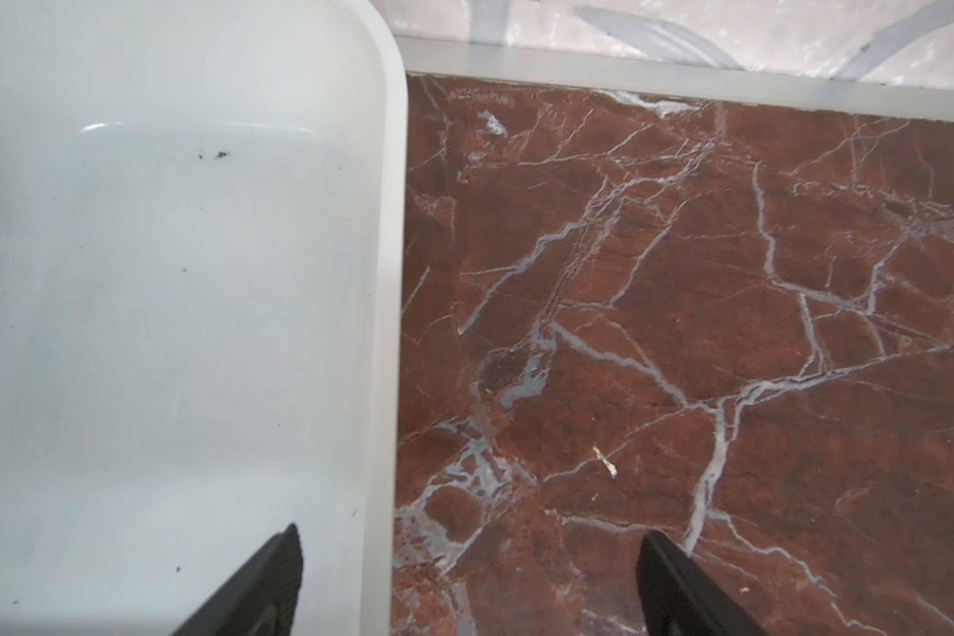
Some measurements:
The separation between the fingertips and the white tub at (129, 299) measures 15.6 cm.
